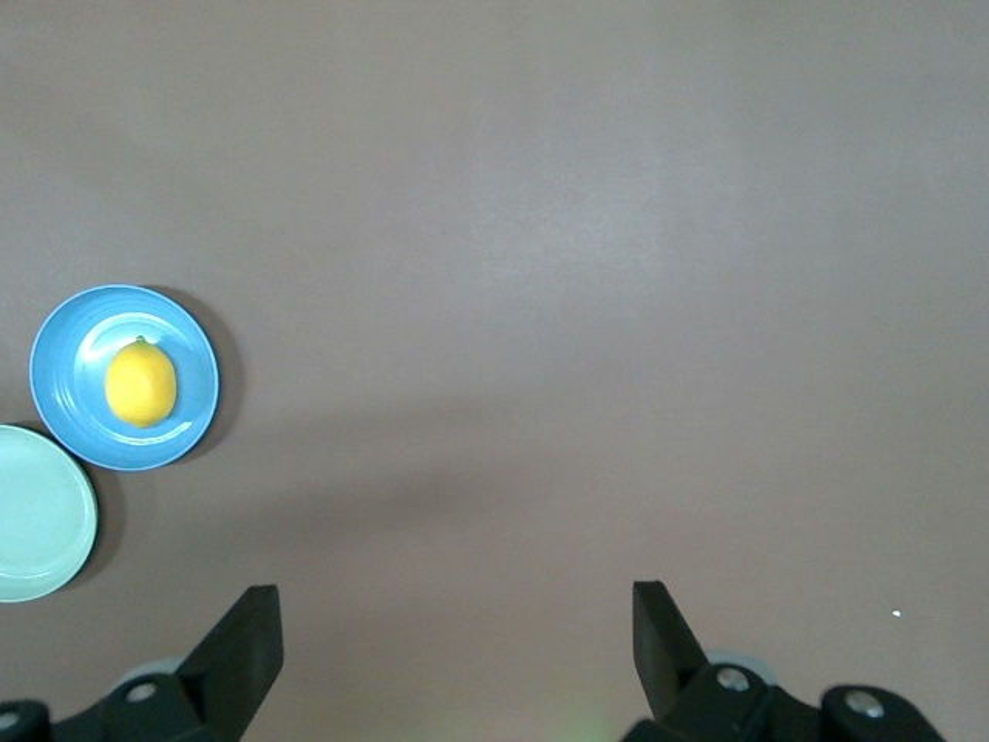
### If the lemon and the blue plate at (x=104, y=317) were moved into a crowded drawer, which would need the larger clear patch, the lemon or the blue plate at (x=104, y=317)?
The blue plate.

### Which would need the larger protective sleeve, the lemon or the blue plate at (x=104, y=317)?
The blue plate.

### Of right or left, which half of the picture contains the lemon?
Left.

### For a narrow frame that holds only half the photo, right or left, which half should go in so the lemon is excluded?
Right.

